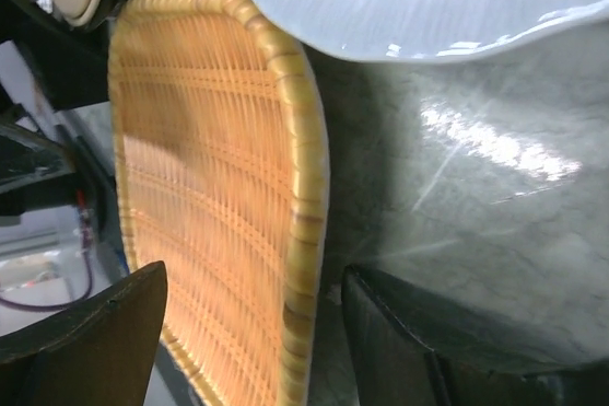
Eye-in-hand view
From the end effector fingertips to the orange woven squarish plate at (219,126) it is 2.8 inches.
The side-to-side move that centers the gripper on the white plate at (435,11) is 1.2 inches to the right.
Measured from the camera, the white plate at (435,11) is 2.6 inches away.
